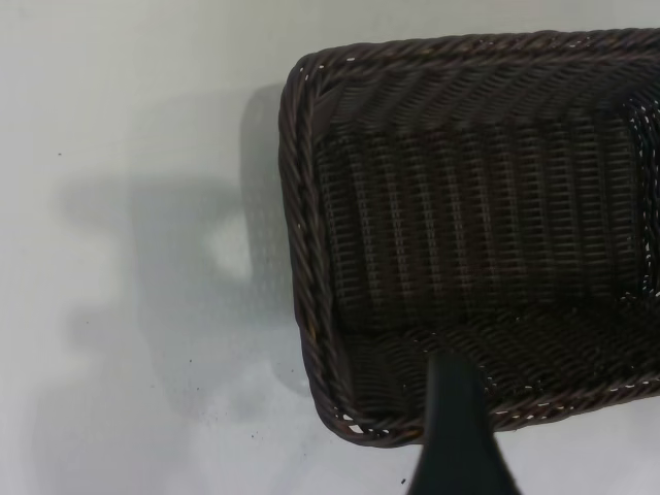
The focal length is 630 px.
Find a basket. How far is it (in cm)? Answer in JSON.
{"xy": [470, 188], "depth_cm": 42.3}
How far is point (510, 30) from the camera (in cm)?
44.2
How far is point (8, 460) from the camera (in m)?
0.367
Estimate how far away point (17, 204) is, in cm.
36.7
